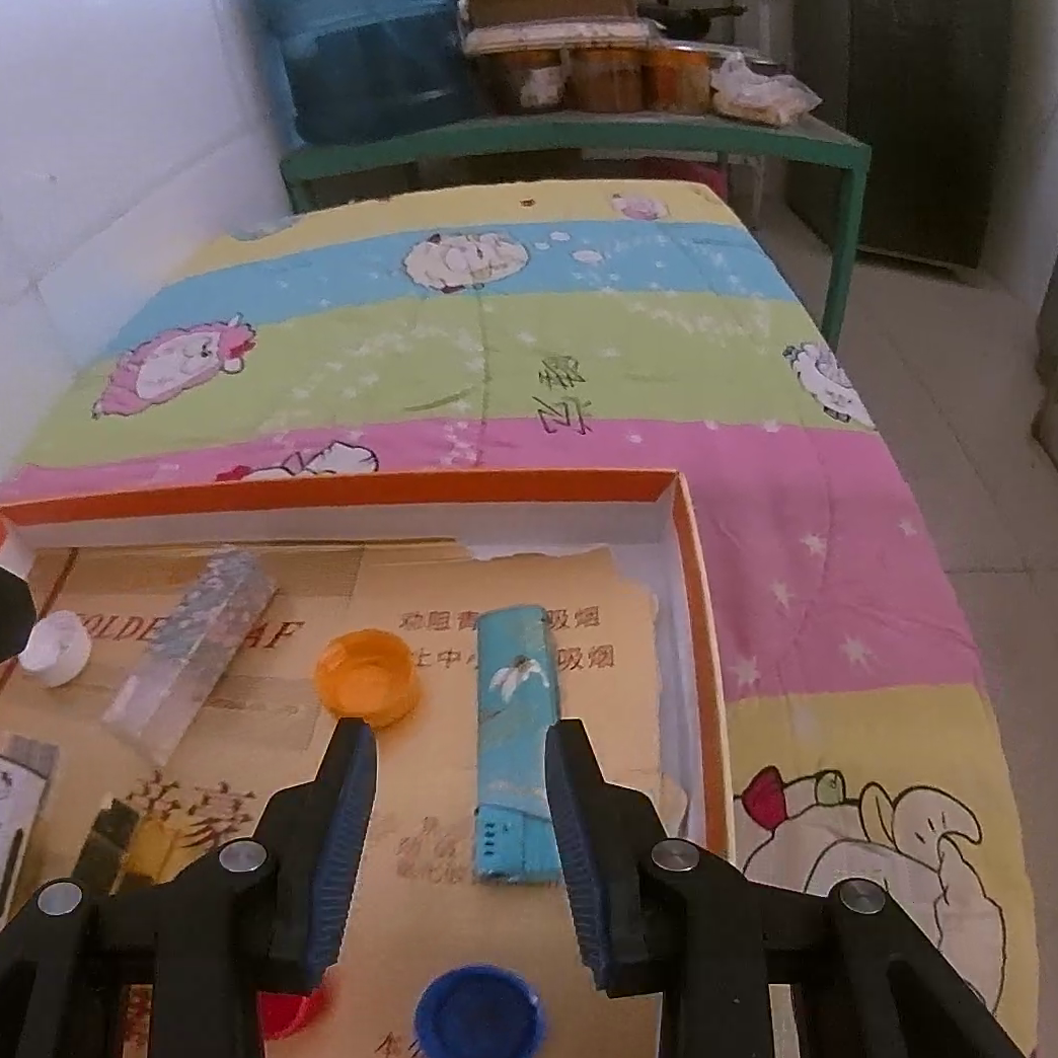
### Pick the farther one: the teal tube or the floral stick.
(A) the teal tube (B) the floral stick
(B) the floral stick

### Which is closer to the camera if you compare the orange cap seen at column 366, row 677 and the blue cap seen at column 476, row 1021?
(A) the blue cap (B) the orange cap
(A) the blue cap

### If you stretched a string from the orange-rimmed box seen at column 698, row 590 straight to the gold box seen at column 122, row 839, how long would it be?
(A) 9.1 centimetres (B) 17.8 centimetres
(B) 17.8 centimetres

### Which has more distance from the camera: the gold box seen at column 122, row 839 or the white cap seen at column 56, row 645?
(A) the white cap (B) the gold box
(A) the white cap

